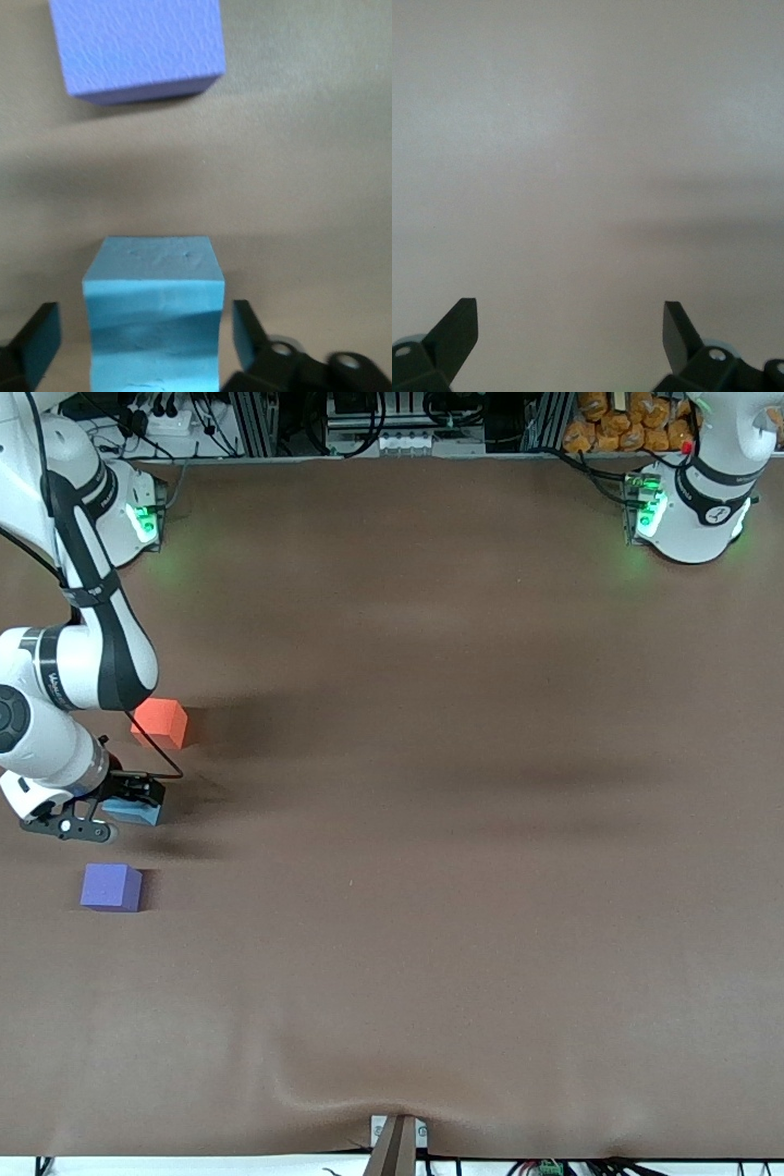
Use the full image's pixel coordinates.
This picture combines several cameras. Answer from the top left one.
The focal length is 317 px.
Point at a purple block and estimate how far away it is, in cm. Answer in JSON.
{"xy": [135, 50], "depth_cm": 11.3}
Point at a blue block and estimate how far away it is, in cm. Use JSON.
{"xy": [152, 314], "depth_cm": 13.4}
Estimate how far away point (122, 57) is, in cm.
11.3
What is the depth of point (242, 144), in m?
0.178
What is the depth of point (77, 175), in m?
0.182
